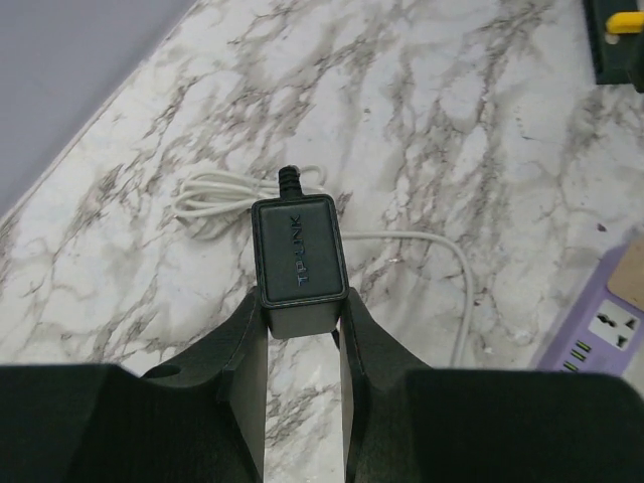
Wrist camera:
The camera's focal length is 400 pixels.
Is the gap between the camera and the spot at pixel <92, 174> smaller than 61 cm? Answer yes or no.
Answer: yes
what depth is the spot at pixel <396, 279> at
In cm, please.
Answer: roughly 40 cm
Where along the depth axis is the spot at pixel <597, 273>, counting from the camera, in cm?
Answer: roughly 38 cm
The spot at pixel <596, 324> is how far from the camera, in cm?
Answer: roughly 34 cm
Tell me the distance from the viewpoint to the spot at pixel <406, 152>. In cm, please.
Answer: roughly 44 cm
The spot at pixel <493, 190> — depth, in cm?
Answer: roughly 42 cm
Report the depth value at the spot at pixel <15, 178>. In cm, please.
Answer: roughly 46 cm
